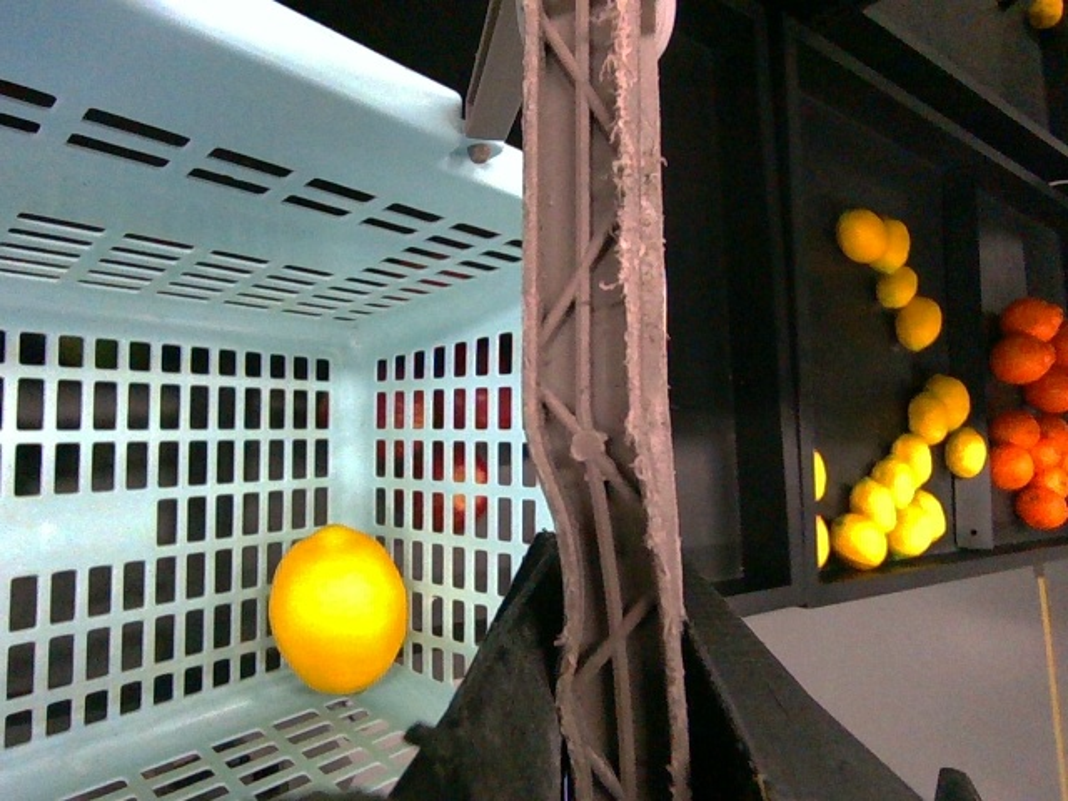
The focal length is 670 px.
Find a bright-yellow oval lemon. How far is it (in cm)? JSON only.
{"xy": [339, 609], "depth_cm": 31.1}
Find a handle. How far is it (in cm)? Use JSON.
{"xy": [591, 336], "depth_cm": 7.7}
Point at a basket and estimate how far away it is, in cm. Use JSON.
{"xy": [167, 416], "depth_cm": 31.4}
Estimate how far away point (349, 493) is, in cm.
36.7
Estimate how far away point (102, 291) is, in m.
0.280
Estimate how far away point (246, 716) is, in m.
0.313
